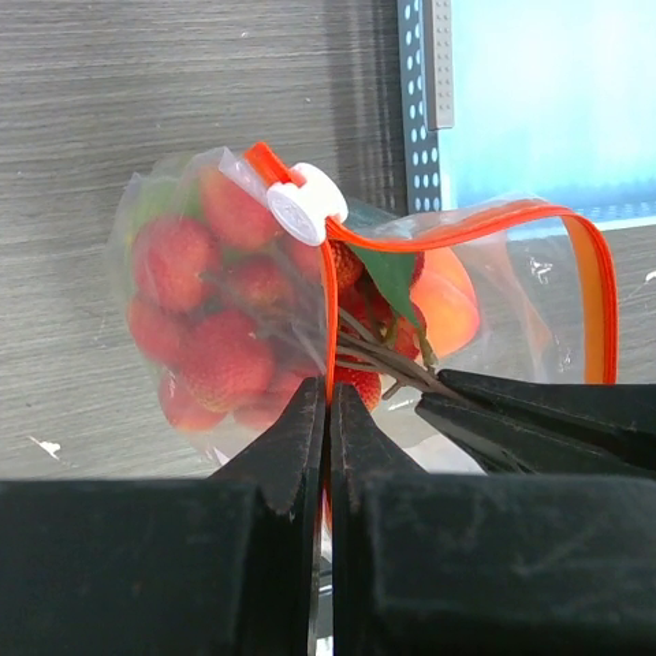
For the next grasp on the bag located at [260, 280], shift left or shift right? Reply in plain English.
Relative to the gripper, the bag located at [260, 280] is on the left.
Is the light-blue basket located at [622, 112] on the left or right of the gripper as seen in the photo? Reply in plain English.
To grasp the light-blue basket located at [622, 112], the jaws have to slide right.
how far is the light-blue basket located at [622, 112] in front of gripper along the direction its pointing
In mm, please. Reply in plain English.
Moving straight along its axis, the tool tip reaches the level of the light-blue basket located at [622, 112] after 313 mm.
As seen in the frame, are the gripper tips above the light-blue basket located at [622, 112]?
No.
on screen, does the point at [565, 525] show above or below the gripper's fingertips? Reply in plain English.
In the picture, the point at [565, 525] is below the gripper's fingertips.
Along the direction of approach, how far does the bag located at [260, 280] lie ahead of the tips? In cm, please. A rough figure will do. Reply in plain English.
To be level with the bag located at [260, 280], the gripper must still advance 5 cm.
